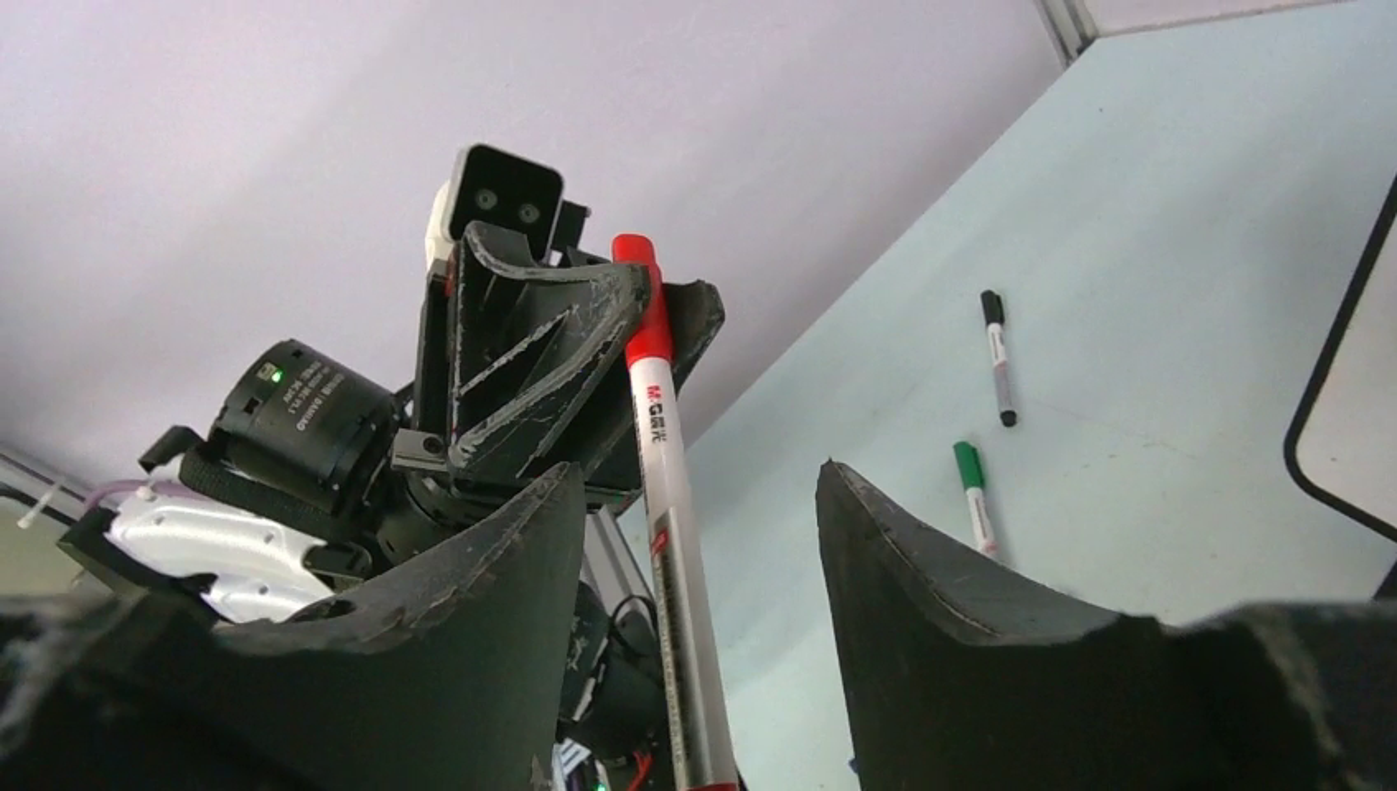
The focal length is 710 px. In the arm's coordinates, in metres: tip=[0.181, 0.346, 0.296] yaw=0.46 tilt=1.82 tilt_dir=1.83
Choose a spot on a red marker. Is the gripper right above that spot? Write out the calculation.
Red marker: pixel (700, 740)
Where the gripper would land: (701, 480)
Gap right in the image ≈ -0.015 m
Gap up in the image ≈ -0.044 m
Image right, in the arm's axes = (cos(yaw), sin(yaw)) = (cos(0.46), sin(0.46)) = (0.896, 0.444)
Image up, in the arm's axes = (-sin(yaw), cos(yaw)) = (-0.444, 0.896)
Move = gap right · image right + gap up · image up = -0.015 · (0.896, 0.444) + (-0.044) · (-0.444, 0.896) = (0.006, -0.046) m
New position = tip + move = (0.181, 0.346) + (0.006, -0.046) = (0.187, 0.300) m
Length of the move = √(0.006² + (-0.046)²) = 0.046 m
Lined up (within 0.02 m)? 0.046 ≥ 0.02, so no
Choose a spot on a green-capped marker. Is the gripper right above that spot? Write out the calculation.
Green-capped marker: pixel (967, 457)
Where the gripper would land: (701, 480)
Gap right in the image ≈ 0.017 m
Gap up in the image ≈ 0.255 m
Image right, in the arm's axes = (cos(yaw), sin(yaw)) = (cos(0.46), sin(0.46)) = (0.896, 0.444)
Image up, in the arm's axes = (-sin(yaw), cos(yaw)) = (-0.444, 0.896)
Move = gap right · image right + gap up · image up = 0.017 · (0.896, 0.444) + 0.255 · (-0.444, 0.896) = (-0.098, 0.236) m
New position = tip + move = (0.181, 0.346) + (-0.098, 0.236) = (0.083, 0.582) m
Length of the move = √((-0.098)² + 0.236²) = 0.256 m
Lined up (within 0.02 m)? 0.256 ≥ 0.02, so no
